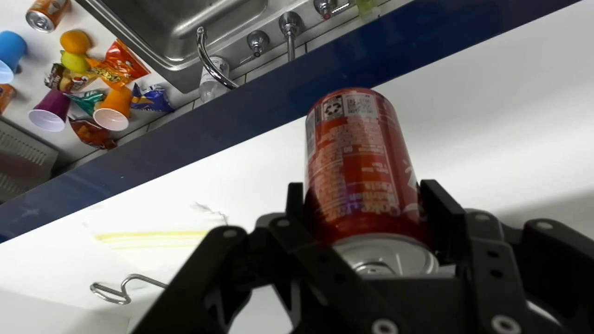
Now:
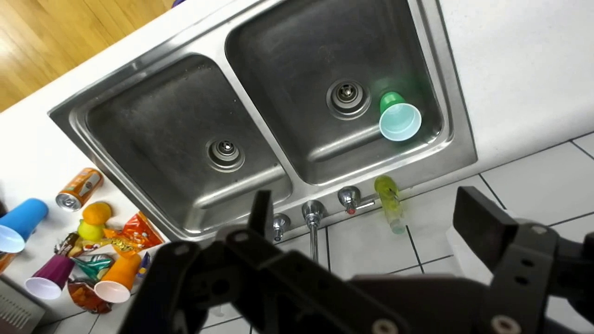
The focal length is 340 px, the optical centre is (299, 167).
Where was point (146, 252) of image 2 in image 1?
[135, 83]
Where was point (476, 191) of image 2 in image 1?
moved
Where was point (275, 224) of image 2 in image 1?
[254, 41]
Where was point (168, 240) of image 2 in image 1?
[153, 72]
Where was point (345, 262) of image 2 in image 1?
hidden
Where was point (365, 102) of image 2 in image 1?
out of view
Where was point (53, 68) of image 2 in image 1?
out of view
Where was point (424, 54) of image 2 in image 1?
out of view
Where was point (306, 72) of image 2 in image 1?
out of view
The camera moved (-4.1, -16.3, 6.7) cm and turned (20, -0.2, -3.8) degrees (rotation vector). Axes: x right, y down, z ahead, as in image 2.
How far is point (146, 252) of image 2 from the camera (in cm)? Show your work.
Same point in image 1: (135, 83)
Lens distortion: small
Corrected for the turn = (135, 83) rotated by (-20, 0.2, 3.8) degrees = (143, 193)
Shift in y = 193 - 252 = -59 px
Pixels from centre = 193 - 167 = 26 px
Depth = (focal length × move down - pixels from centre × move ahead) / shift = (340 × (-16.3) - 26 × 6.7) / (-59) = (-5542 - 174.2) / (-59) = -5716.2 / (-59) = 96.9 cm
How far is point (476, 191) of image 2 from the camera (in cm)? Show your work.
Same point in image 1: it moved, so can't triangulate
Estimated depth ≈ 14.5 cm
